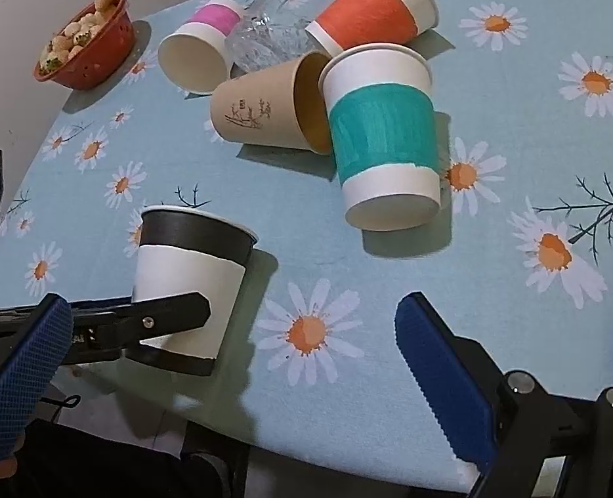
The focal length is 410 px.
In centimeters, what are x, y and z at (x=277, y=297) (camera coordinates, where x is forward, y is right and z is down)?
(25.2, -1.7, 3.0)

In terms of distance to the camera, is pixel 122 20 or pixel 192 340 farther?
pixel 122 20

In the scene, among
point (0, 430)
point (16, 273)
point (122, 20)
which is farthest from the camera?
point (122, 20)

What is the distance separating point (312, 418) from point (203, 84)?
31.4cm

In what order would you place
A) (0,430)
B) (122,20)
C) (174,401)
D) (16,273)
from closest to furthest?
(0,430)
(174,401)
(16,273)
(122,20)

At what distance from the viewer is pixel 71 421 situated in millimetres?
770

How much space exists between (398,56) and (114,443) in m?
0.529

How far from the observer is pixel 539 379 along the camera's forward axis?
0.175 m

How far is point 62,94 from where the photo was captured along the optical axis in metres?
0.750

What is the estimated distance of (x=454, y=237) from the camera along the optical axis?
22.4cm

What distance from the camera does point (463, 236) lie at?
223 millimetres

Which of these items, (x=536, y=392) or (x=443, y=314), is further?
(x=443, y=314)

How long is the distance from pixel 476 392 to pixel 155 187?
32.5 cm

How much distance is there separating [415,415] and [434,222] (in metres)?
0.110

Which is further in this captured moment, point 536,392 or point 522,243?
point 522,243

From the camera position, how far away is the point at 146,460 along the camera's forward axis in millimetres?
454

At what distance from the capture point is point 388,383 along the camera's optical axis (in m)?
0.206

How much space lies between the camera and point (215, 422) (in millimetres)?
230

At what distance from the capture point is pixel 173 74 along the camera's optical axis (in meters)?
0.354

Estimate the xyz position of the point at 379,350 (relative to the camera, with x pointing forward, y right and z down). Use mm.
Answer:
(216, 41, 56)

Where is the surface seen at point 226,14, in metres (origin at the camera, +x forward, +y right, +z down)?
(0.341, -0.072, -0.229)

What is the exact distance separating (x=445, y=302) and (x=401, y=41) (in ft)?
0.634

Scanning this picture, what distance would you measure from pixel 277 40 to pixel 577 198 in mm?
245
